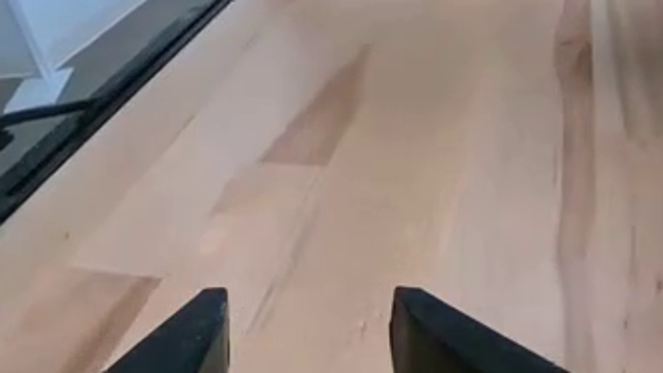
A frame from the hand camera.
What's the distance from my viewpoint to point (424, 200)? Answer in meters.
roughly 0.225 m
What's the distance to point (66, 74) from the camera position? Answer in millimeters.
roughly 2682 mm
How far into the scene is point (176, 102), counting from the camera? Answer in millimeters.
roughly 329 mm
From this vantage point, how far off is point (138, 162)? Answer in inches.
roughly 11.2 in
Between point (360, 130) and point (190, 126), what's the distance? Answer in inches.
roughly 3.3 in
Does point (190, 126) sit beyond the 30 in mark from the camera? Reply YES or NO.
NO
